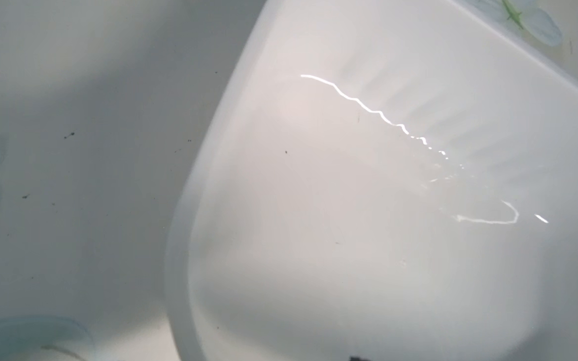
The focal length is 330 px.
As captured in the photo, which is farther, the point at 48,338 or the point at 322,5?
the point at 322,5

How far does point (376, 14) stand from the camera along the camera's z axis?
0.504 ft

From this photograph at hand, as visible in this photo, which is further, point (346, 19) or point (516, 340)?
point (516, 340)

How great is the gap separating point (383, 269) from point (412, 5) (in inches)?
4.52

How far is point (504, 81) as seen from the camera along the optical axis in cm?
17.6

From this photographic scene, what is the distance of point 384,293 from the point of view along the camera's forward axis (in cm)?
17.6

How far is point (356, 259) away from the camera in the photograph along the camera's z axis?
173 mm

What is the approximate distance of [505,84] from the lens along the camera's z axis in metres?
0.18

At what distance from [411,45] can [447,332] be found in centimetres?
13.6

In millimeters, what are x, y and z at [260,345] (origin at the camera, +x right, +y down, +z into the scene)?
(-14, 69, 148)

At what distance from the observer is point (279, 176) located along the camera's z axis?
0.16 m

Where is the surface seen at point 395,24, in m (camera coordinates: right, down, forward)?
(0.046, -0.065, 0.158)

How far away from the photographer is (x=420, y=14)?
0.15 metres

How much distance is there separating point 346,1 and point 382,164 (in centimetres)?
7.9

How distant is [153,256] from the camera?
5.33 inches

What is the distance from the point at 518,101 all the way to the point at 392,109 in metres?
0.06

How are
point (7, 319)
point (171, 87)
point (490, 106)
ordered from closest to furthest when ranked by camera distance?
point (7, 319)
point (171, 87)
point (490, 106)
